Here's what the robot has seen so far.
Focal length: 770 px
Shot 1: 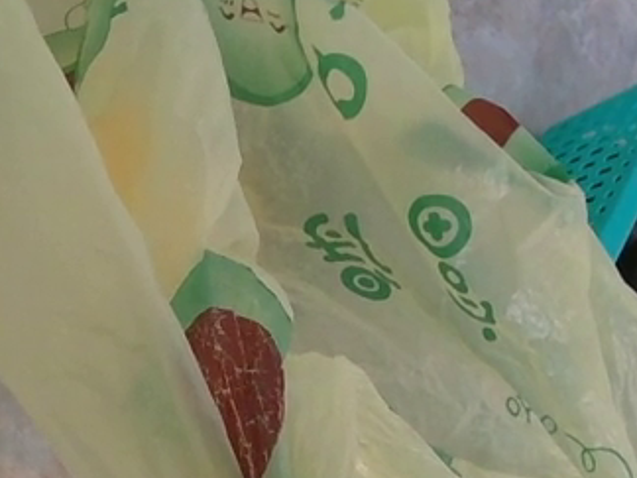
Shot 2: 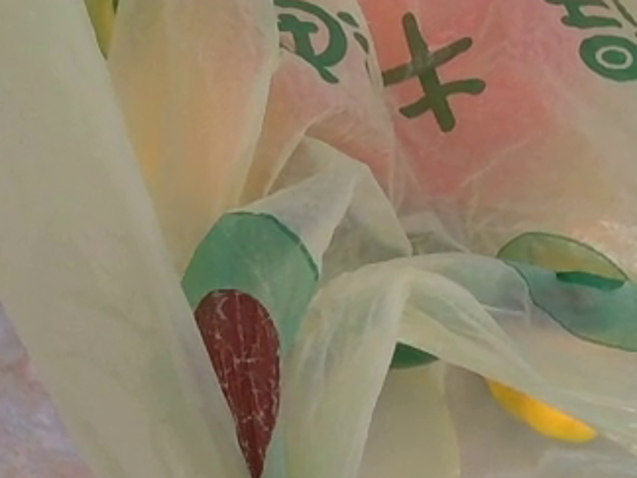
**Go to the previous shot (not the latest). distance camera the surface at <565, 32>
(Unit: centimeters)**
49 centimetres

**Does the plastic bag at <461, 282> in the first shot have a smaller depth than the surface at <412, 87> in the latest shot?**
yep

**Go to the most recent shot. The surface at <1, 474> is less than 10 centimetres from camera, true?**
nope

